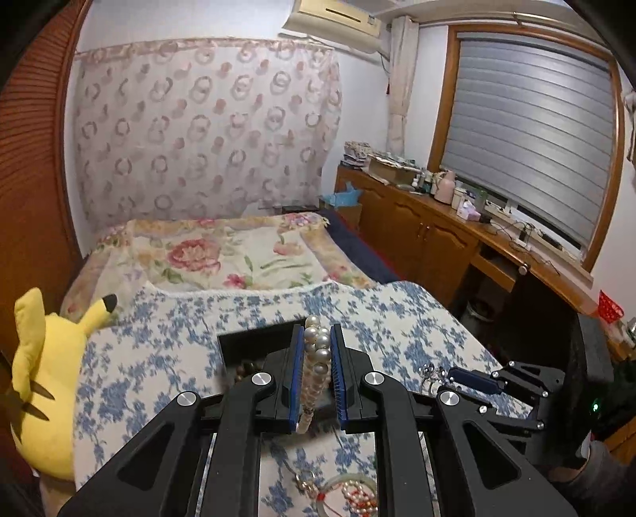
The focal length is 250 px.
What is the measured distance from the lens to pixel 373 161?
1.802 m

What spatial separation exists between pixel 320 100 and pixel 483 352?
2156mm

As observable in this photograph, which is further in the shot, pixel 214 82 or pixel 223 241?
pixel 214 82

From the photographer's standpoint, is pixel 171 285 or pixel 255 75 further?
pixel 255 75

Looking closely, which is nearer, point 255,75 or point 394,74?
point 255,75

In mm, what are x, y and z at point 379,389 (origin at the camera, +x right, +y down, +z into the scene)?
(20, 38, 71)

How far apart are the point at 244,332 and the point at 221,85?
195.6cm

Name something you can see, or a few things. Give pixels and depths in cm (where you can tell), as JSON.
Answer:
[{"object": "box", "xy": [247, 346], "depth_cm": 29.5}, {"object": "wooden cabinet", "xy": [437, 235], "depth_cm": 139.4}, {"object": "yellow plush toy", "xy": [44, 382]}, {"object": "white pearl necklace", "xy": [317, 358]}]

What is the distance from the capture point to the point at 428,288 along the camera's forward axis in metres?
1.519

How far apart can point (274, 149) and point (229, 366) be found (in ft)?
6.436

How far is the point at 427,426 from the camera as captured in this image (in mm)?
63

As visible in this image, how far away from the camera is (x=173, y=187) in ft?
5.383

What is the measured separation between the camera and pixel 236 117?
1.577 meters

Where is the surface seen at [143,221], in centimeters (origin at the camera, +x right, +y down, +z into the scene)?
(-97.3, -27.6, 109.5)

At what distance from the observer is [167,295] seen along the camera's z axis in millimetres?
708

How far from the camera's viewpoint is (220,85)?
1.366m

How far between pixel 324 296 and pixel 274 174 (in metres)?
1.804

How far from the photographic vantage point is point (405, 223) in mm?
1619
